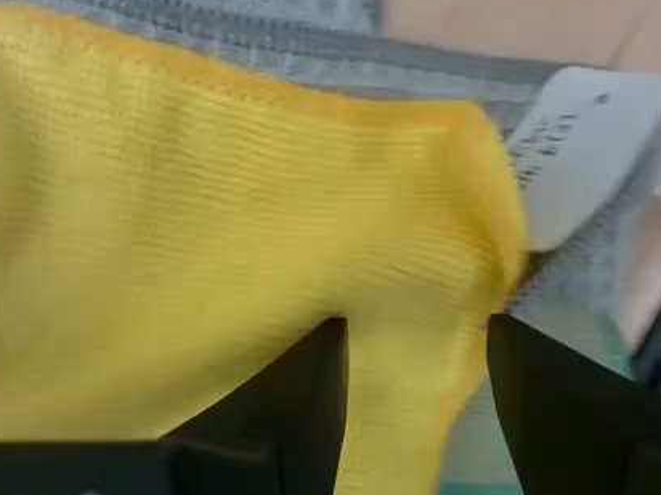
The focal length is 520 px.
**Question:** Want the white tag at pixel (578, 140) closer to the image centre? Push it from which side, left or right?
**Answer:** Right.

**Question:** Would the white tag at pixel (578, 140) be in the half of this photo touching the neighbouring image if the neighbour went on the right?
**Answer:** Yes.

